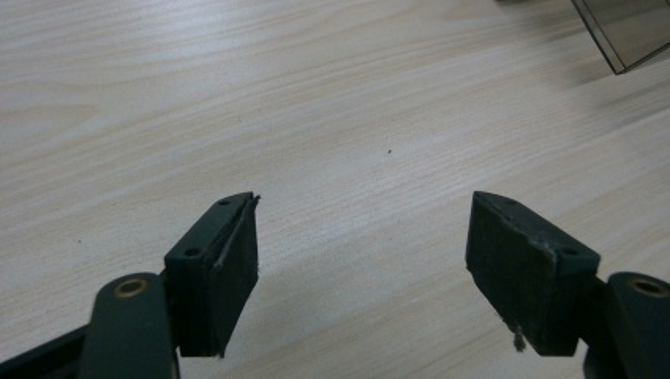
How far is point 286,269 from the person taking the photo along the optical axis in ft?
0.44

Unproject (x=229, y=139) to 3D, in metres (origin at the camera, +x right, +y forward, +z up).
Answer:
(-0.047, 0.154, 0.023)

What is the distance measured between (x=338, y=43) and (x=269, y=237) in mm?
110

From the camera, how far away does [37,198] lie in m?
0.14

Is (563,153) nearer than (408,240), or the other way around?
(408,240)

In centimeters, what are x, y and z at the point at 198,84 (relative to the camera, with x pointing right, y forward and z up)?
(-6.6, 16.4, 5.0)

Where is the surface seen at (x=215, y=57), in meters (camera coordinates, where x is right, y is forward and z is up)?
(-0.060, 0.170, 0.066)

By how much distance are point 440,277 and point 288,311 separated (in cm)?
6.2

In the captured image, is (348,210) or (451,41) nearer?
(348,210)

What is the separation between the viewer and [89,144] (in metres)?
0.15

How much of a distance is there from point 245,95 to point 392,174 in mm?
79

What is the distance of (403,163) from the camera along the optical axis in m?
0.16

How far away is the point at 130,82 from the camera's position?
0.16 m

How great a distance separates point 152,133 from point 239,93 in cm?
4.3

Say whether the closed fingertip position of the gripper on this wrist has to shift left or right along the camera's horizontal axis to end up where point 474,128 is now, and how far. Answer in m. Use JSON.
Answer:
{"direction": "right", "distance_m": 0.060}

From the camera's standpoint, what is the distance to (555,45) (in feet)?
0.65

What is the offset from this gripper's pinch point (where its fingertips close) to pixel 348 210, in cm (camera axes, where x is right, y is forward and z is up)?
(-0.4, 3.3, -0.2)

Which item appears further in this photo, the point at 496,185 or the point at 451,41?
the point at 451,41

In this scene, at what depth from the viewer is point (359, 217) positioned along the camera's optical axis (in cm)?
14.6

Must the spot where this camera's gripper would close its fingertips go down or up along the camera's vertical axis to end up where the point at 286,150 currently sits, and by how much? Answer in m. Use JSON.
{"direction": "up", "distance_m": 0.025}

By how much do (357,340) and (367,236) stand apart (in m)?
0.04

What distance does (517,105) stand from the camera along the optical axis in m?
0.18

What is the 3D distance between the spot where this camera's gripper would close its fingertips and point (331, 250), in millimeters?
33

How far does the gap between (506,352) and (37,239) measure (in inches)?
7.28

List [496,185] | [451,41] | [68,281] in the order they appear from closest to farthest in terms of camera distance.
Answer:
1. [68,281]
2. [496,185]
3. [451,41]

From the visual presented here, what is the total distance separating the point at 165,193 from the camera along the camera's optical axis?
14.2 cm

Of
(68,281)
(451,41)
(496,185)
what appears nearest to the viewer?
(68,281)
